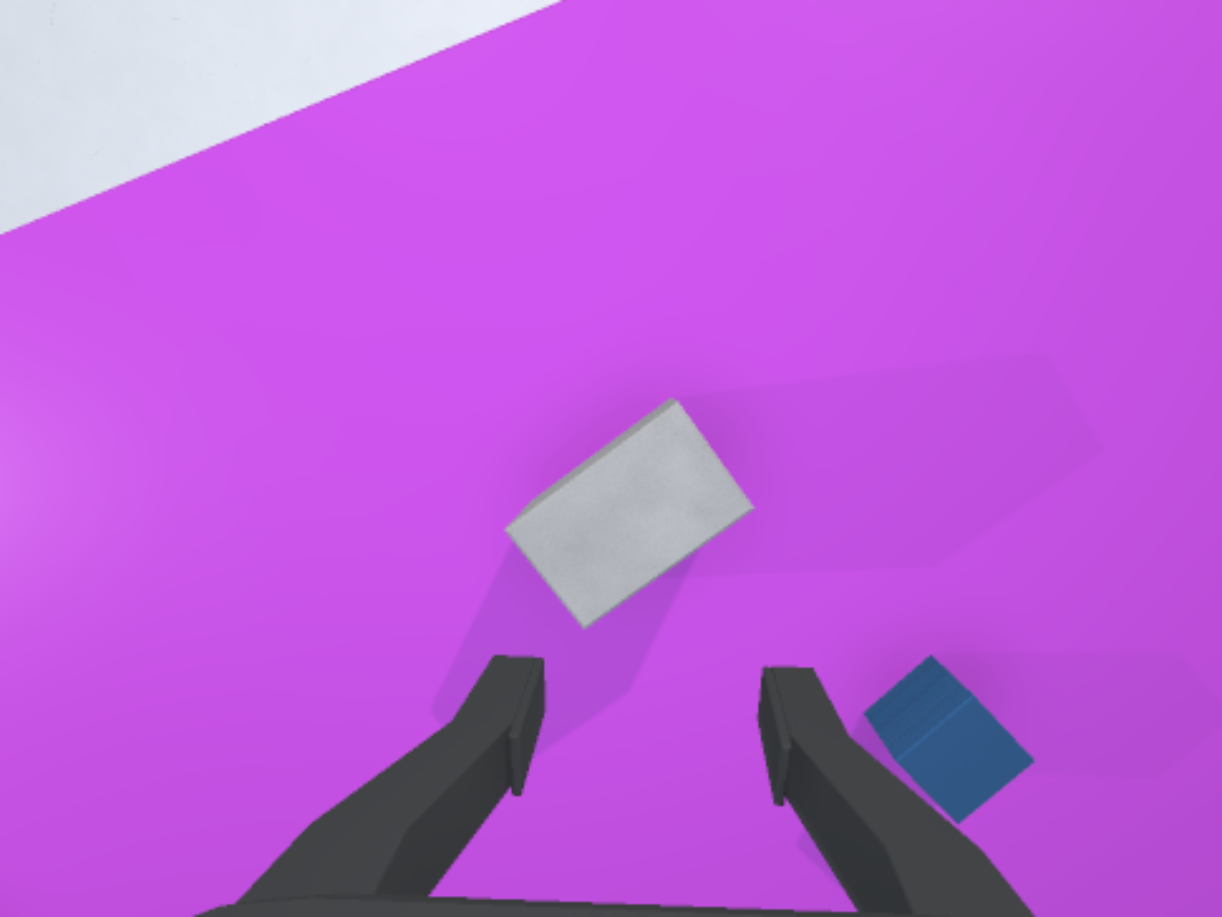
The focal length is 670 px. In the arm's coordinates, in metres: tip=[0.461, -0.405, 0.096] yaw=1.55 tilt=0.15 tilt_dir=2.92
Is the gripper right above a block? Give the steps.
Block: pixel (628, 515)
Where the gripper would land: (648, 560)
Offset right in the picture ≈ -0.007 m
Offset up in the picture ≈ 0.016 m
Picture right, in the arm's axes = (cos(yaw), sin(yaw)) = (cos(1.55), sin(1.55)) = (0.021, 1.000)
Picture up, in the arm's axes = (-sin(yaw), cos(yaw)) = (-1.000, 0.021)
Move = offset right * picture right + offset up * picture up = -0.007 * (0.021, 1.000) + 0.016 * (-1.000, 0.021) = (-0.016, -0.007) m
Target = tip + move = (0.461, -0.405) + (-0.016, -0.007) = (0.445, -0.412) m
Distance to move = sqrt((-0.016)^2 + (-0.007)^2) = 0.017 m
Lined up (within 0.02 m)? 0.017 < 0.02, so yes
